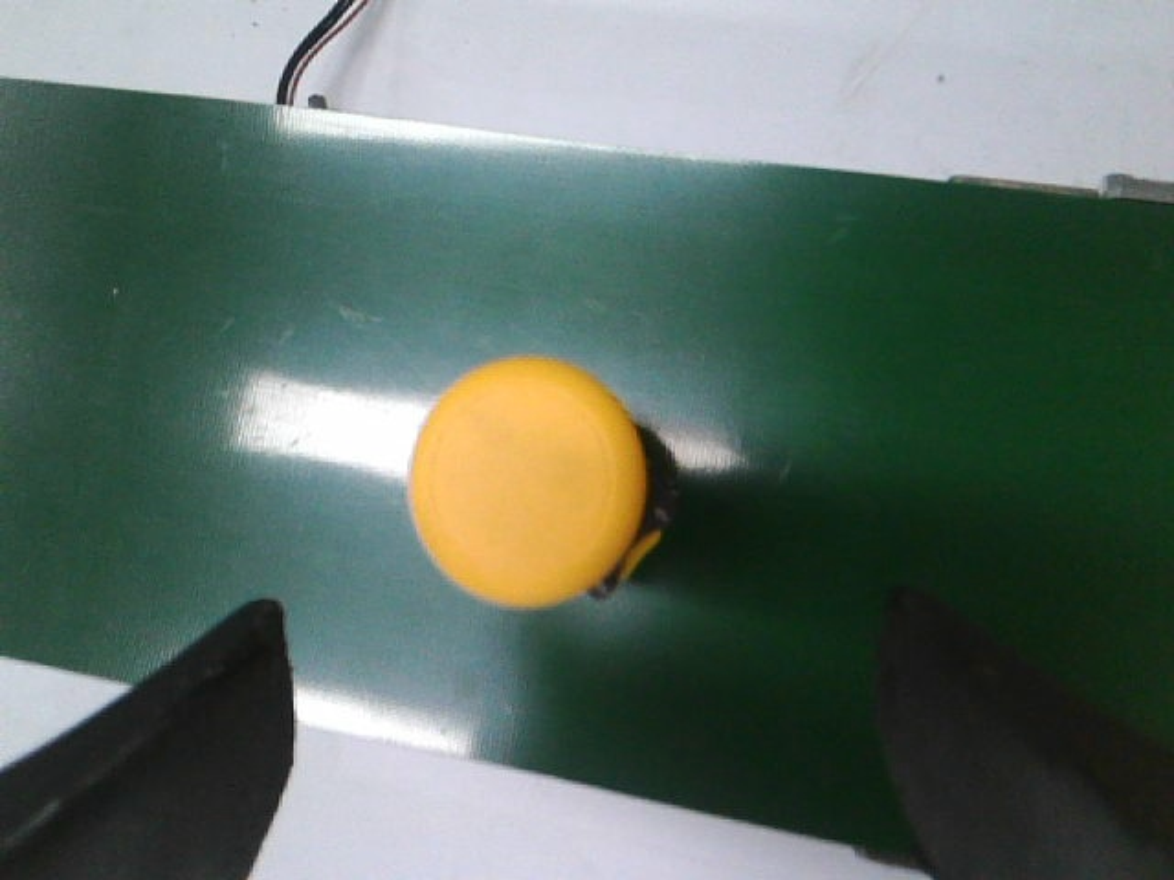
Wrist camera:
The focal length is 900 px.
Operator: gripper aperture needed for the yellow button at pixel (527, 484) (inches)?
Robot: About 1.3 inches, judging by the image.
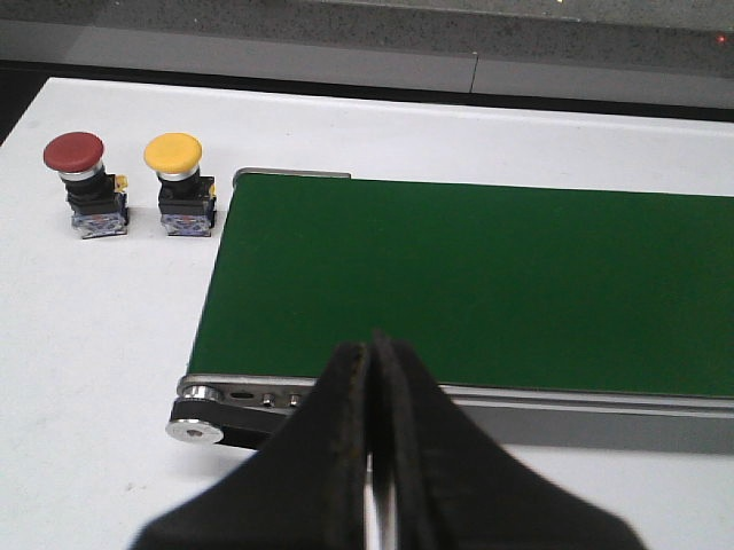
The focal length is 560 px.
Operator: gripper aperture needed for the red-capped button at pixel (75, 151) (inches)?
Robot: About 1.5 inches, judging by the image.
